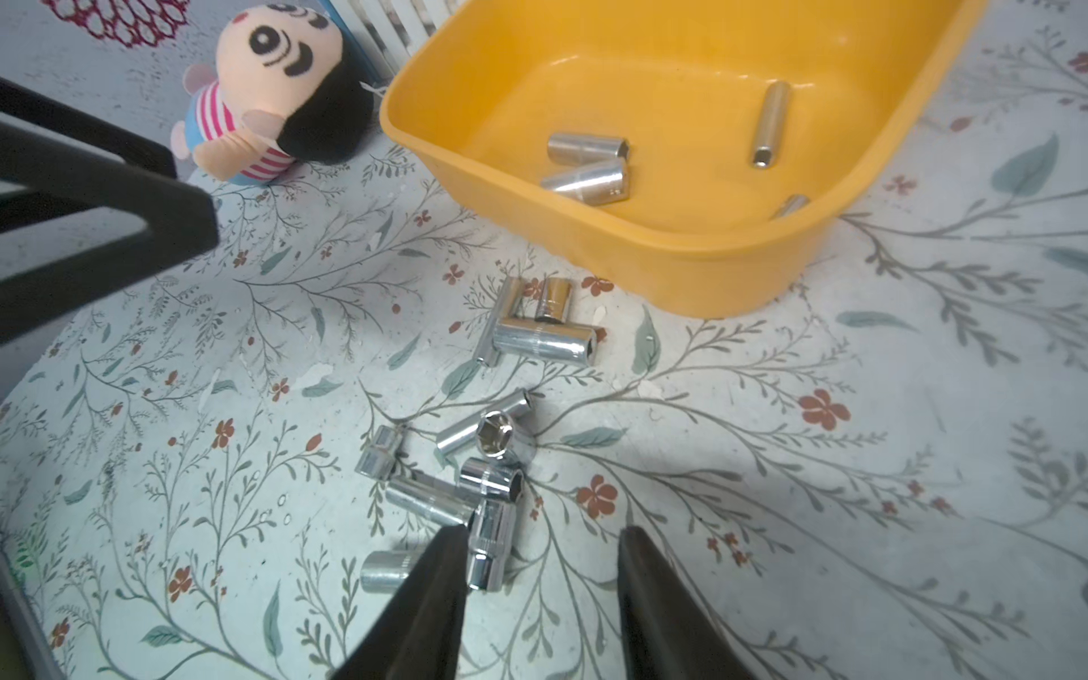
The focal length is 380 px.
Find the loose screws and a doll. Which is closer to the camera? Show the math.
Loose screws: at (540, 341), depth ~ 17.8 cm
Doll: at (278, 107), depth ~ 28.4 cm
Comparison: 17.8 < 28.4
Answer: loose screws
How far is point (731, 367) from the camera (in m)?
0.158
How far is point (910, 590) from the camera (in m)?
0.114
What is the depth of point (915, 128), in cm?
17.3
